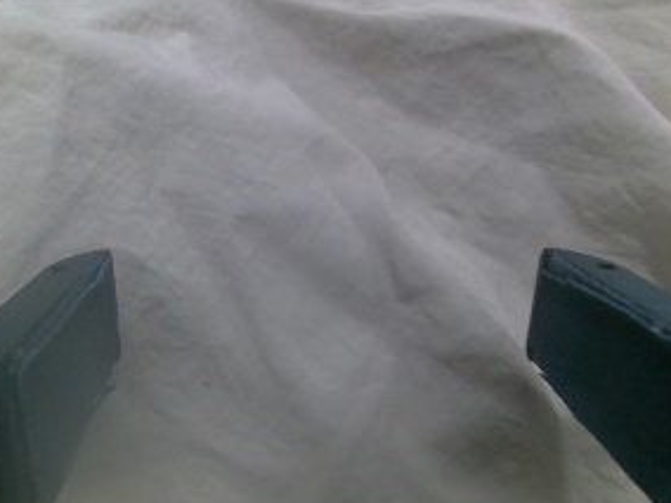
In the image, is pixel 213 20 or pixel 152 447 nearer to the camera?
pixel 152 447

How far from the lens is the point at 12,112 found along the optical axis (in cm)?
9.5

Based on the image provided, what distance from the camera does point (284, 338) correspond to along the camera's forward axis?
0.352 ft

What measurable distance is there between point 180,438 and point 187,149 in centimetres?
5.9

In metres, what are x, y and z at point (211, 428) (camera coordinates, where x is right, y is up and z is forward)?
(-0.025, -0.035, 0.101)

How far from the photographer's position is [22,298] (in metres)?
0.07

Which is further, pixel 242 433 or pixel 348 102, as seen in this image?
pixel 348 102

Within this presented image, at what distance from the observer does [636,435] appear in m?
0.08

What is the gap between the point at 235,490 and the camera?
10.0cm

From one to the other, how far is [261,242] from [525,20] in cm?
9.5

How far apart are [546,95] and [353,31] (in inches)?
2.14

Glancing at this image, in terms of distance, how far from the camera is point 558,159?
0.467ft

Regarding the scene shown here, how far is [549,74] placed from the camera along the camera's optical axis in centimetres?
14.2

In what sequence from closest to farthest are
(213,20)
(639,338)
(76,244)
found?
1. (639,338)
2. (76,244)
3. (213,20)

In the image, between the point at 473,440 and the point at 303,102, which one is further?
the point at 303,102

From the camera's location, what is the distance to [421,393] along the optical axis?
0.11m

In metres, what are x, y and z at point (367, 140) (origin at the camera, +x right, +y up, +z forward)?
(0.008, 0.030, 0.142)

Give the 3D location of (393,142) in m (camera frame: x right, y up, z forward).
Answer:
(0.015, 0.030, 0.143)

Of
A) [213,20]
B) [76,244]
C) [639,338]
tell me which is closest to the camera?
[639,338]

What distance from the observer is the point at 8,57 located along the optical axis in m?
0.10

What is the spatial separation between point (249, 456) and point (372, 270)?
4.6 centimetres

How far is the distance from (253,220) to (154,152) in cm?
2.5
